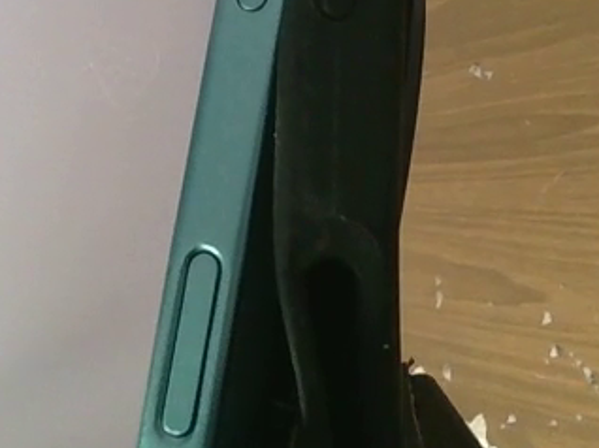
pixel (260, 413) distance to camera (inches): 3.2
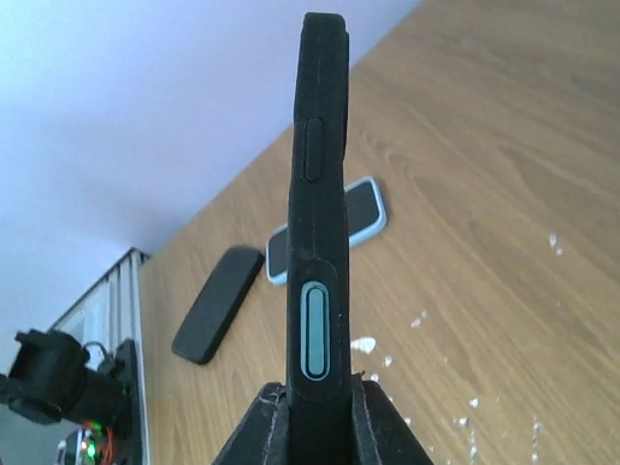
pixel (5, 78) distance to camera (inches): 25.0
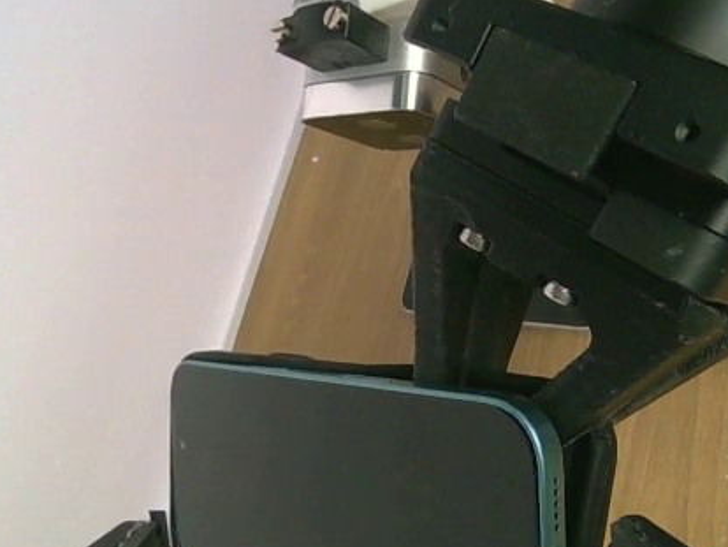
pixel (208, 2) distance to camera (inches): 24.2
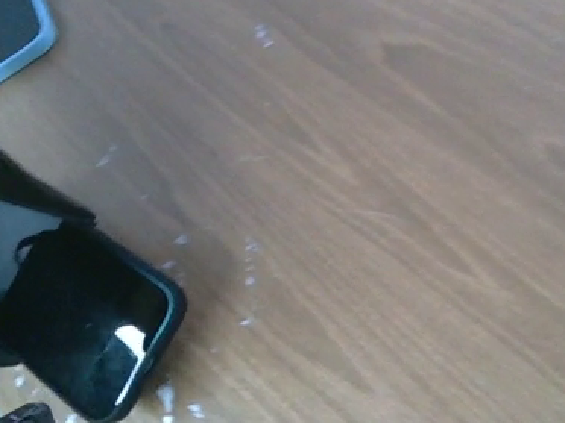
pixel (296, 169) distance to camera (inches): 12.7
